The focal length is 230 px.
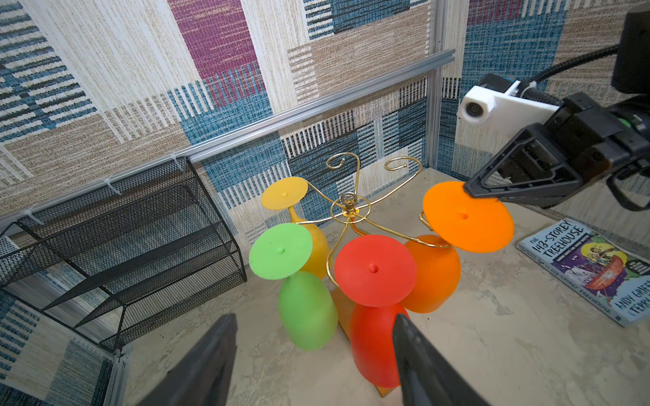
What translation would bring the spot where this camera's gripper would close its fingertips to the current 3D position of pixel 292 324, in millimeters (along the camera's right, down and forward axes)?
(-25, 109, 208)

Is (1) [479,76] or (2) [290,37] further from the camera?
(1) [479,76]

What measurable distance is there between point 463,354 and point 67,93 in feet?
2.824

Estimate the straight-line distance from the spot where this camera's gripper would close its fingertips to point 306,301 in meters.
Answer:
0.215

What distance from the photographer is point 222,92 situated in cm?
52.6

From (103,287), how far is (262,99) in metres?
0.588

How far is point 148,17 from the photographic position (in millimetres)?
418

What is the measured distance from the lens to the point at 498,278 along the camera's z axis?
51.4 centimetres

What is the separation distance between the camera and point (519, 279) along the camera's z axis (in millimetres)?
504

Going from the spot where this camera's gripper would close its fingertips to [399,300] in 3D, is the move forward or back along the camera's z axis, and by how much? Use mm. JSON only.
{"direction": "forward", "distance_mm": 91}

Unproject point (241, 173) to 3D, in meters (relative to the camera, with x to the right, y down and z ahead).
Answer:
(-0.197, -0.059, 0.636)

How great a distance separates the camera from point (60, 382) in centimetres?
48.9

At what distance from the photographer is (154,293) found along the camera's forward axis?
2.027 feet

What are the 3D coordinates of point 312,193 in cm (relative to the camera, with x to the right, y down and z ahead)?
(0.0, -1.1, 76.5)

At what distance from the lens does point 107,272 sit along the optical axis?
0.516 metres

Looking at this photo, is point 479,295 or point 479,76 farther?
point 479,76

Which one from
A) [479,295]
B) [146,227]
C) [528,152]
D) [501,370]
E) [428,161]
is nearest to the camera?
[528,152]

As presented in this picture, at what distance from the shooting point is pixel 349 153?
69.3cm

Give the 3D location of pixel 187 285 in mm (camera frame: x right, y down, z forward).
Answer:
(-353, 238, 647)

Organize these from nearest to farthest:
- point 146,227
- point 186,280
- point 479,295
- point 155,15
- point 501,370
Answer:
point 501,370 → point 155,15 → point 479,295 → point 146,227 → point 186,280

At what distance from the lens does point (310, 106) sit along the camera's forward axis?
0.566 meters

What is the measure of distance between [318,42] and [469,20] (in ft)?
1.411

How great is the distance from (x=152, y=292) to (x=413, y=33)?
1.017m

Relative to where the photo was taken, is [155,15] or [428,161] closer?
[155,15]

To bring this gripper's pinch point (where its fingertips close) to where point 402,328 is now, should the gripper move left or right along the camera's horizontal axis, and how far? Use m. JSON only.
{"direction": "right", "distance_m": 0.036}

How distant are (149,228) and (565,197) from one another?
75.4cm

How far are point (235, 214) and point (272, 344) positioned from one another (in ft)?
1.110
